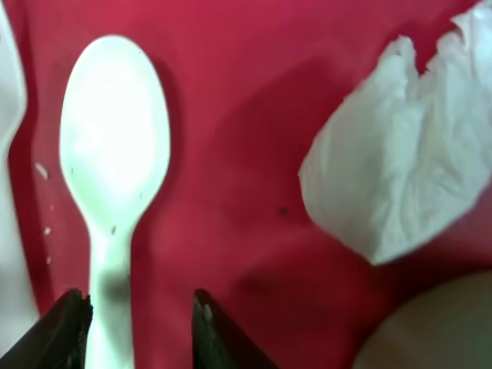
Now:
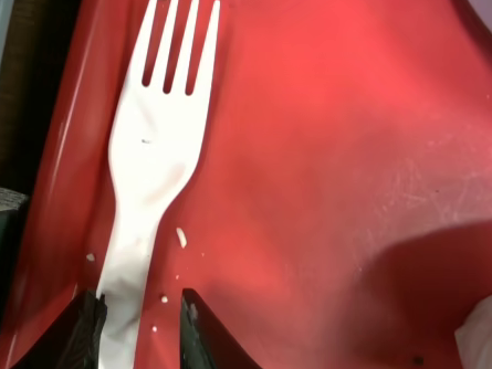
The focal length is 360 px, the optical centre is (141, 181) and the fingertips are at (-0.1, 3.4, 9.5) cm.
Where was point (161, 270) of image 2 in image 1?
[35, 204]
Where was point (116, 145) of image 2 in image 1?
out of view
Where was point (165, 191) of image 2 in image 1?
[5, 131]
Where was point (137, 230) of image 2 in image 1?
out of view
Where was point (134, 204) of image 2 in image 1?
out of view
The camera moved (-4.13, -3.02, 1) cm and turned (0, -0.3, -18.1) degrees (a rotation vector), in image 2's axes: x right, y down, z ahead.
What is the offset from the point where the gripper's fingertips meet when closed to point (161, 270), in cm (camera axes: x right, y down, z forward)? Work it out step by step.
Match in image 1: (35, 204)
Lens distortion: small
With the camera's turn undone = (35, 204) rotated by (0, 0.3, 18.1) degrees = (35, 170)
Shift in x = 35 - 161 = -126 px
Pixels from centre = 35 - 141 = -106 px
Depth = (focal length * move right - pixels from centre * move ahead) / shift = (360 * (-4.13) - (-106) * 1) / (-126) = (-1486.8 - (-106)) / (-126) = -1380.8 / (-126) = 11.0 cm
Right of the camera = (x - centre x) * depth / focal length = (161 - 141) * 11.0 / 360 = 0.6 cm
Down from the camera = (y - centre y) * depth / focal length = (270 - 181) * 11.0 / 360 = 2.7 cm
Offset = (right, down, depth) - fingertips = (0.6, 2.7, 11.0) - (-0.1, 3.4, 9.5) = (0.7, -0.7, 1.5) cm
Between the fingers? no
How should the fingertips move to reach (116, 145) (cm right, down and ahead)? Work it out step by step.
Match in image 1: out of view, so can't triangulate
Depth by eye: about 10.0 cm
Right of the camera = (x - centre x) * depth / focal length = (116 - 141) * 10.0 / 360 = -0.7 cm
Down from the camera = (y - centre y) * depth / focal length = (145 - 181) * 10.0 / 360 = -1.0 cm
Offset = (right, down, depth) - fingertips = (-0.7, -1.0, 10.0) - (-0.1, 3.4, 9.5) = (-0.6, -4.4, 0.5) cm
Between the fingers? no
